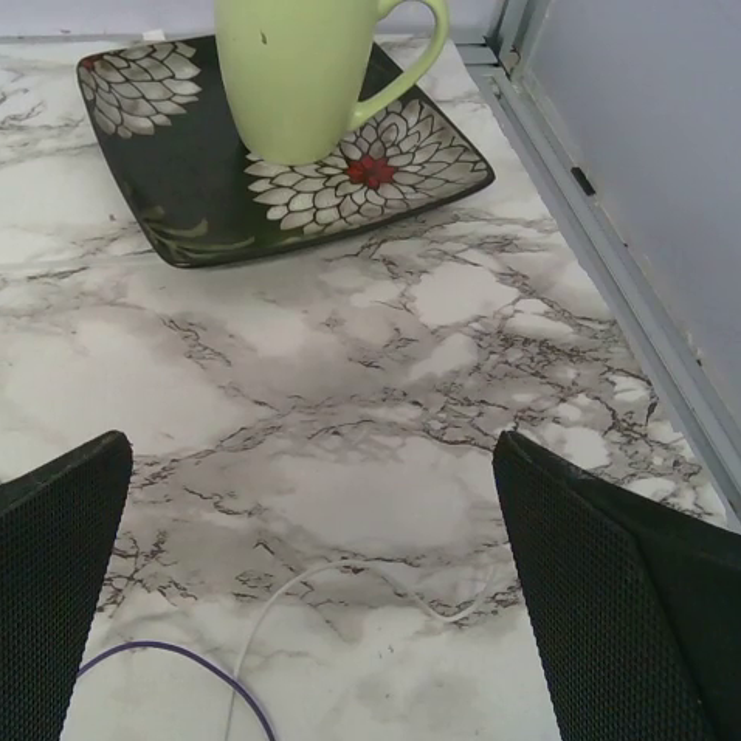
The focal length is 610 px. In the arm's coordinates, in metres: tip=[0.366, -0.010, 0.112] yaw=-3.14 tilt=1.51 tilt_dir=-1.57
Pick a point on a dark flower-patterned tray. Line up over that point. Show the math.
Dark flower-patterned tray: at (211, 205)
Where the gripper would land: (297, 577)
Error right in the picture ≈ -0.052 m
Error up in the picture ≈ 0.191 m
Picture right, in the arm's axes = (cos(yaw), sin(yaw)) = (cos(-3.14), sin(-3.14)) = (-1.000, -0.002)
Picture up, in the arm's axes = (-sin(yaw), cos(yaw)) = (0.002, -1.000)
Move = error right * picture right + error up * picture up = -0.052 * (-1.000, -0.002) + 0.191 * (0.002, -1.000) = (0.052, -0.191) m
New position = tip + move = (0.366, -0.010) + (0.052, -0.191) = (0.418, -0.201) m
Length of the move = sqrt(0.052^2 + (-0.191)^2) = 0.198 m
Lined up already (within 0.02 m)? 0.198 >= 0.02, so no
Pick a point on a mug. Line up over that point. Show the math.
Mug: at (293, 55)
Where the gripper would land: (297, 577)
Error right in the picture ≈ -0.009 m
Error up in the picture ≈ 0.214 m
Picture right, in the arm's axes = (cos(yaw), sin(yaw)) = (cos(-3.14), sin(-3.14)) = (-1.000, -0.002)
Picture up, in the arm's axes = (-sin(yaw), cos(yaw)) = (0.002, -1.000)
Move = error right * picture right + error up * picture up = -0.009 * (-1.000, -0.002) + 0.214 * (0.002, -1.000) = (0.009, -0.214) m
New position = tip + move = (0.366, -0.010) + (0.009, -0.214) = (0.375, -0.224) m
Length of the move = sqrt(0.009^2 + (-0.214)^2) = 0.214 m
Lined up already (within 0.02 m)? 0.214 >= 0.02, so no
